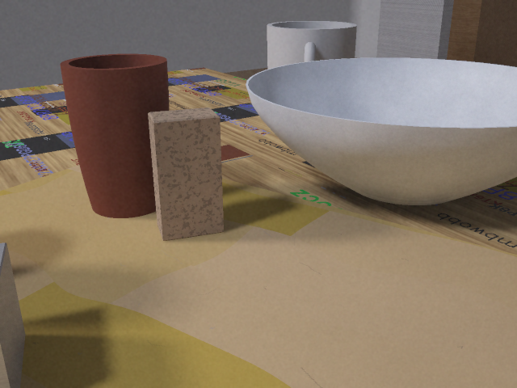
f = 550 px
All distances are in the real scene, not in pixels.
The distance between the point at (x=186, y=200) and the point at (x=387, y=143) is 107 mm.
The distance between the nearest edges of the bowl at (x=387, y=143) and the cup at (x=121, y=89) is 47 mm.
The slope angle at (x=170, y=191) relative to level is 90°.
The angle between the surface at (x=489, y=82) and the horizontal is 59°.
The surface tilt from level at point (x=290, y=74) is 72°.
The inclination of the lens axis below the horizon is 22°.
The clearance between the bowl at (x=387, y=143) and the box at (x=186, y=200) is 29 mm.
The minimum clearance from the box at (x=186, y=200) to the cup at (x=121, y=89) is 12 mm.
